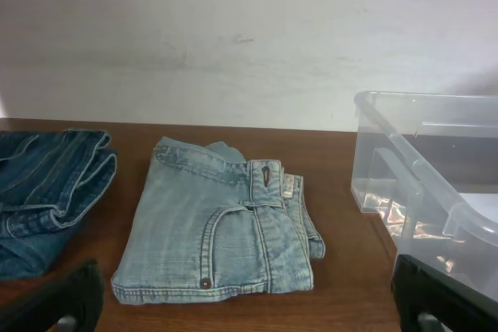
- In the direction the gripper is pointing, how far off is the jeans seen at 225,240 (m)? Format: JSON
- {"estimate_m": 0.154}
- What is the fingertip distance to the container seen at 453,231 (m)? Format: JSON
- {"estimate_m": 0.201}
- You're trying to reach the jeans seen at 225,240. Move left or right? Format: JSON
- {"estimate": "left"}
